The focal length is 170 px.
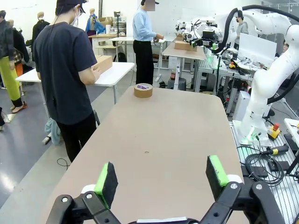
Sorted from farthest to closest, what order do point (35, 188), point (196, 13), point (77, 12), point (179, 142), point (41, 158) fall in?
point (196, 13) > point (41, 158) > point (35, 188) > point (77, 12) > point (179, 142)

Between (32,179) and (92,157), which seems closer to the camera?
(92,157)

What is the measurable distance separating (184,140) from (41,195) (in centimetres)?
142.6

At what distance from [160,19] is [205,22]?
4169mm

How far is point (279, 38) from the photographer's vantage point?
286.9 centimetres

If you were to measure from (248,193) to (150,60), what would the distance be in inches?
96.49

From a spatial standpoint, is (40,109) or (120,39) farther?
(120,39)

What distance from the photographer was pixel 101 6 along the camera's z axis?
461.0 cm

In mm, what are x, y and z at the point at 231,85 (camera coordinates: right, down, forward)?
(1198, -405, 2214)

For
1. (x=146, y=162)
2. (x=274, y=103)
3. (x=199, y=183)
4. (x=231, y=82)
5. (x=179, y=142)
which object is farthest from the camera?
(x=274, y=103)

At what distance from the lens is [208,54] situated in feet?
8.68

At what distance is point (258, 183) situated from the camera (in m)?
0.08

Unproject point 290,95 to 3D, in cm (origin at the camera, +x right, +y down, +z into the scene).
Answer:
(320.9, -41.4, 283.3)

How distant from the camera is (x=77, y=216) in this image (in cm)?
8.8

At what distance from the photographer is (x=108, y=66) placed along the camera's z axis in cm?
143.7

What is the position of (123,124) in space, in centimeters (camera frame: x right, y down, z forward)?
(-11.0, 4.7, 74.7)

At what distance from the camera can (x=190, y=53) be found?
2262mm

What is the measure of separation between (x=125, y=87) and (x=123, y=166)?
9.660 ft

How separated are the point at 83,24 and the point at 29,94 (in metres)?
3.10

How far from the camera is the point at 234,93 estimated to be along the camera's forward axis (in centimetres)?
221.0

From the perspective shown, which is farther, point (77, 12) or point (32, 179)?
point (32, 179)

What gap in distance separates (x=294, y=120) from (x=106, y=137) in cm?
128.5

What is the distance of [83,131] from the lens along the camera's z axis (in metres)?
1.08
